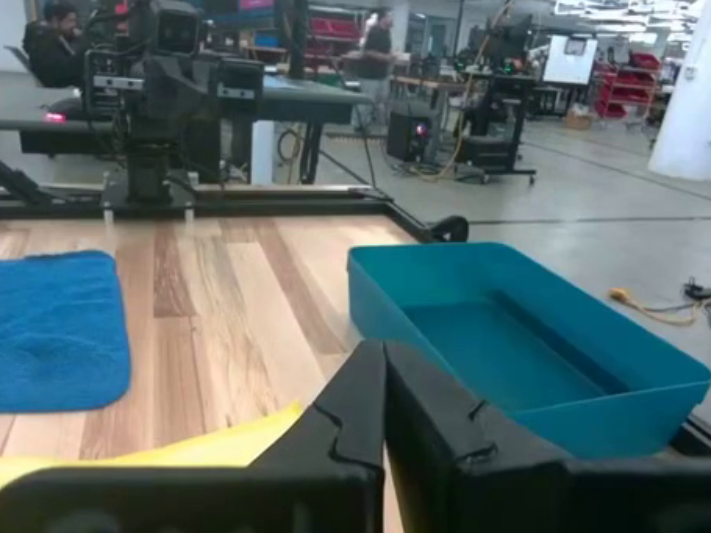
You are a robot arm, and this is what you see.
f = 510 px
Which of pixel (186, 88) and pixel (552, 46) is at the front, depth-wise?
pixel (186, 88)
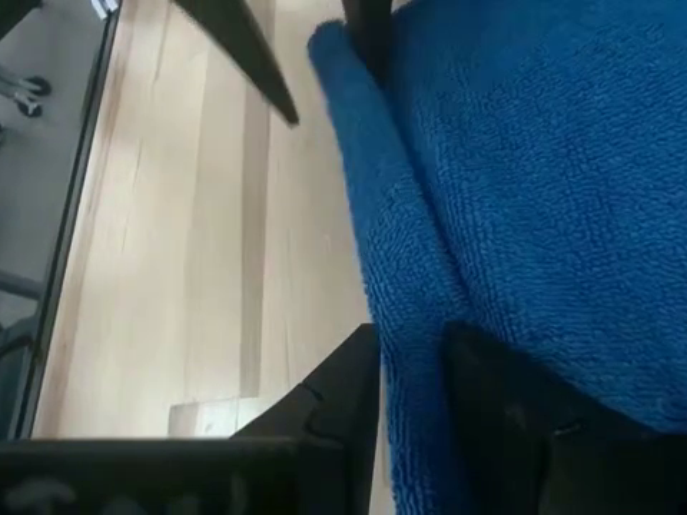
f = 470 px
Which of pixel (226, 421) and pixel (205, 148) is at the front, depth-wise?
pixel (226, 421)
